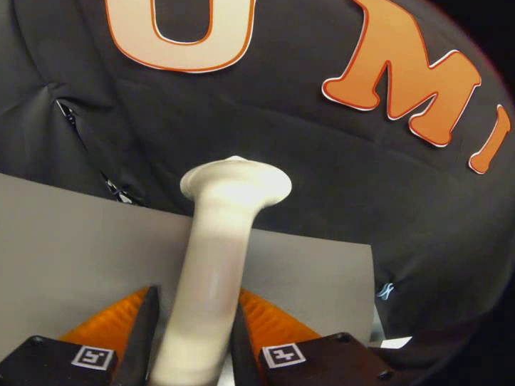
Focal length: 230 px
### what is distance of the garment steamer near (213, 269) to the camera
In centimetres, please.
About 12.2 cm

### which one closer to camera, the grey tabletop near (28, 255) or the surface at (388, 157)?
The grey tabletop near (28, 255)

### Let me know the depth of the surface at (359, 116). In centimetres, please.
About 38.8 cm

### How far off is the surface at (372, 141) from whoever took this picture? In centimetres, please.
About 42.9 cm

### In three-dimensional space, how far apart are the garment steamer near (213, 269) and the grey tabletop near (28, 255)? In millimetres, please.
About 160 mm

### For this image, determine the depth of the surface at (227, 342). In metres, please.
About 0.098 m

